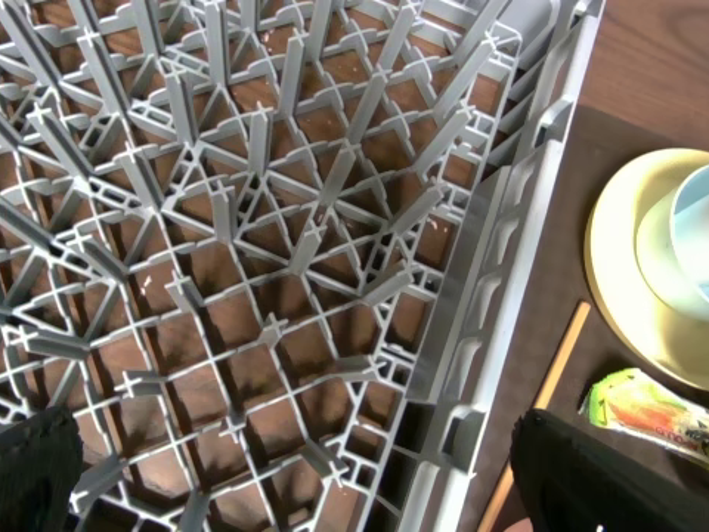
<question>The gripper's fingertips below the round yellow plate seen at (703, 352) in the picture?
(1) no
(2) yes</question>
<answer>(2) yes</answer>
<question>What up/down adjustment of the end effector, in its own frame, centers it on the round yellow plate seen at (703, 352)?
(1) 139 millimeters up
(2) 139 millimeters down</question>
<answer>(2) 139 millimeters down</answer>
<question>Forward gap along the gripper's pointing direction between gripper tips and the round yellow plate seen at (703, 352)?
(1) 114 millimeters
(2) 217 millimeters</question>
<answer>(2) 217 millimeters</answer>
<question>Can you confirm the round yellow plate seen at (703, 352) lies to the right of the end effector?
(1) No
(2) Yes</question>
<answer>(2) Yes</answer>
